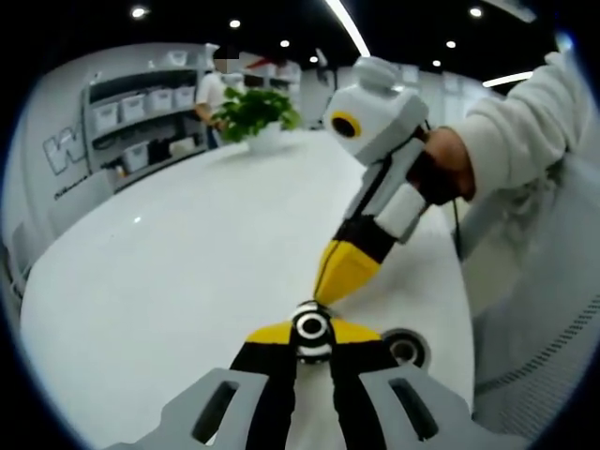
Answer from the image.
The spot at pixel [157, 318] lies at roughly 0.140 m from the camera.
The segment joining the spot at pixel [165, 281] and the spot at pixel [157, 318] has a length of 0.053 m.
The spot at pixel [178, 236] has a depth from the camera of 0.263 m.
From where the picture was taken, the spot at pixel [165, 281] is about 0.182 m away.
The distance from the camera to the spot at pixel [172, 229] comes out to 0.283 m.
